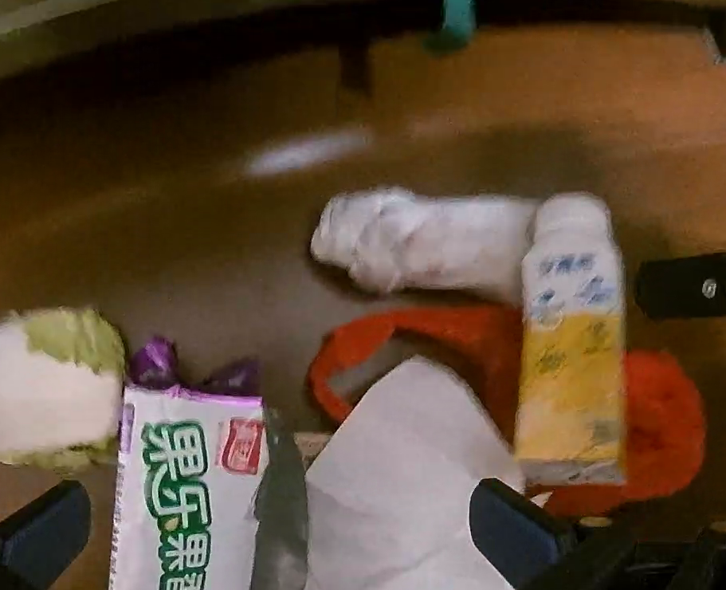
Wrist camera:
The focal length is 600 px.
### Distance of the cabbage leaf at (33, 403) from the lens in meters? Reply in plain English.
0.225 meters or so.

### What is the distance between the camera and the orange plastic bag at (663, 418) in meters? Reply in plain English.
0.270 meters or so.

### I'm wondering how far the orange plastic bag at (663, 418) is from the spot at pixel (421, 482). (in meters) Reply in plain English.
Close to 0.131 meters.

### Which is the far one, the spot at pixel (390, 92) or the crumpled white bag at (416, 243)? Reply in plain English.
It's the spot at pixel (390, 92).

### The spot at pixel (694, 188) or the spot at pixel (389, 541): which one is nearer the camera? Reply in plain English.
Pretty sure it's the spot at pixel (389, 541).

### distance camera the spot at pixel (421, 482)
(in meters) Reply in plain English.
The depth is 0.245 meters.

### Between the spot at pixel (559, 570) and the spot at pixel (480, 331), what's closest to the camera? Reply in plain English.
Closer: the spot at pixel (559, 570)

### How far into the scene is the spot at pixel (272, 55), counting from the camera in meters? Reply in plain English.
Roughly 0.301 meters.

